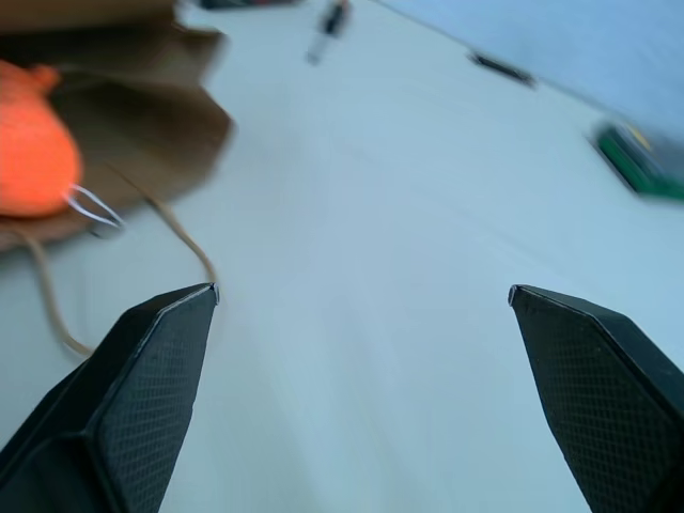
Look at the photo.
Checking: how far is point (x=199, y=274) from my camera right now?
=> 20.4 cm
please estimate depth for point (x=128, y=319)
=> 7.4 cm
Determine whether point (x=100, y=218) or point (x=482, y=66) is closer to the camera.
=> Point (x=100, y=218)
At what distance from the camera does point (x=133, y=308) appear?
=> 7.8 cm
Find the distance between point (x=136, y=417) and the camera.
=> 6.2 cm
In this picture, how far from the camera is point (x=135, y=428)?
=> 6.2 cm
